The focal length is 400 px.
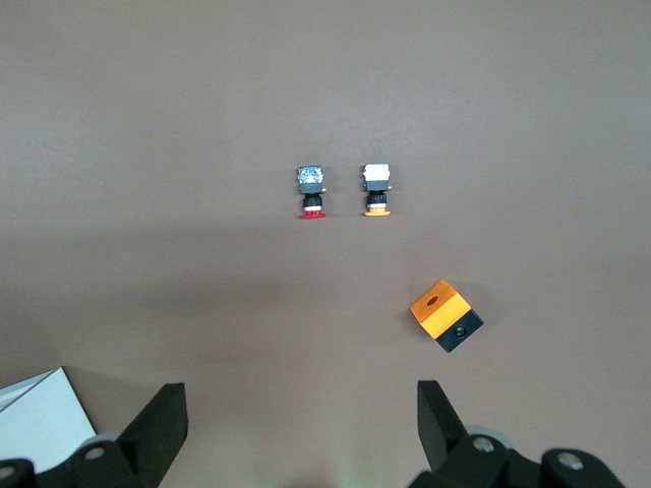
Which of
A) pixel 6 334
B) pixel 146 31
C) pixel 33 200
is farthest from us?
pixel 6 334

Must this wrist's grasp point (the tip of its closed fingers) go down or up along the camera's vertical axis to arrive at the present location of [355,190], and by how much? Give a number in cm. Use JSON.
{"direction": "up", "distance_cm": 14.4}

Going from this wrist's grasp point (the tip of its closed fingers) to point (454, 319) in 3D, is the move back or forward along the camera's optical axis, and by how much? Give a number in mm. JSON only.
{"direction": "forward", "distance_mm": 408}

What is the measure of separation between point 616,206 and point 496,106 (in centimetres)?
25.4

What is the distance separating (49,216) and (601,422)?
0.992 m

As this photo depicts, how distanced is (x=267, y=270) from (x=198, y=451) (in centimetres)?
35.6

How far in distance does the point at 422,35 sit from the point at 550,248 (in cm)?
38.6

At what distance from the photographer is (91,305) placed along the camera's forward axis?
636 millimetres

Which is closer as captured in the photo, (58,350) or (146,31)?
(146,31)

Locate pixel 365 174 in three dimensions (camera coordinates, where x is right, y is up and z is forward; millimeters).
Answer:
(56, 105, 581)

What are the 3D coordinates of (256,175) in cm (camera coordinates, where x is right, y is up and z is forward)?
(-10.8, 10.7, 60.1)

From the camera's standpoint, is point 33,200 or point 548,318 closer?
point 33,200

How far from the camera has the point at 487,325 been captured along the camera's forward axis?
655 millimetres

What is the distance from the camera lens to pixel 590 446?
2.303 ft

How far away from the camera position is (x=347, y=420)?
26.98 inches

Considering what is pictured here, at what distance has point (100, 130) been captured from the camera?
1.917 ft

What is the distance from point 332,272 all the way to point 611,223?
1.489 ft

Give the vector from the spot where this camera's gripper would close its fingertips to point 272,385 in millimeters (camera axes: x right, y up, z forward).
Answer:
(-84, -179, 506)

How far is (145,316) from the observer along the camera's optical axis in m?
0.641

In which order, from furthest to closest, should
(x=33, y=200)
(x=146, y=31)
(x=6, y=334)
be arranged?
1. (x=6, y=334)
2. (x=33, y=200)
3. (x=146, y=31)

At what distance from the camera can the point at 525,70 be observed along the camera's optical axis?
22.70 inches

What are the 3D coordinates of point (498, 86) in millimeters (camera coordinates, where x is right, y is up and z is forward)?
(254, 236, 581)

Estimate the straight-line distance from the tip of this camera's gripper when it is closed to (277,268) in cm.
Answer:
47.2

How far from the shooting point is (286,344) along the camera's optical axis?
2.149 feet

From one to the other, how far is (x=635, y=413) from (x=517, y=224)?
415mm

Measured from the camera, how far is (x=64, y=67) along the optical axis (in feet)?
1.858
